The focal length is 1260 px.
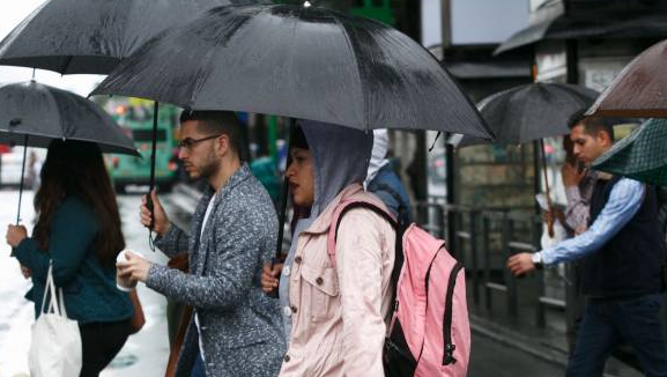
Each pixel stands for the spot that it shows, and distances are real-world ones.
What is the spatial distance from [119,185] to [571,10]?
35.7m

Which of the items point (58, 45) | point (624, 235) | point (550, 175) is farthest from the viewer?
point (550, 175)

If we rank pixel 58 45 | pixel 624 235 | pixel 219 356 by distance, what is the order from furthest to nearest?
pixel 624 235, pixel 58 45, pixel 219 356

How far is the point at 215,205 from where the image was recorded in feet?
14.1

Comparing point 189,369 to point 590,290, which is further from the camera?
point 590,290

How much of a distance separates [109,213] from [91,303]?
0.40 m

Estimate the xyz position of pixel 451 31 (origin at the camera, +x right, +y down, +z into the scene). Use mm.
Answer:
(1462, -1942, 15625)

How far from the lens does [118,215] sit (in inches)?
217

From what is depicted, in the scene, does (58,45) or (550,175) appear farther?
(550,175)

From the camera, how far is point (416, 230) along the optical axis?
12.2ft

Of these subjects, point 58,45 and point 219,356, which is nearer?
point 219,356

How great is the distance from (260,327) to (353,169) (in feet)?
2.31

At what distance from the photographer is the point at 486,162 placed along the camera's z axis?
15.1 m

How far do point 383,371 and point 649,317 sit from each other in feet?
9.59

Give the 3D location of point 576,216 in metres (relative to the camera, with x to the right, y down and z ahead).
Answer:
(1.33, 0.16, 6.91)

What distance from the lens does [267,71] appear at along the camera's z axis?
151 inches

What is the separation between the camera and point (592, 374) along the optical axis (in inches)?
241

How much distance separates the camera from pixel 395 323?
11.6 feet

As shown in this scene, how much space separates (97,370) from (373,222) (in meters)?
2.23

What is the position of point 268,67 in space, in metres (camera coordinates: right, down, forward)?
(-0.20, -0.37, 3.85)

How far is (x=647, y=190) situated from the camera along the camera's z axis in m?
6.15

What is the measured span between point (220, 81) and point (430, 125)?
659mm

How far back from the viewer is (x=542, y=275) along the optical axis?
12.2m
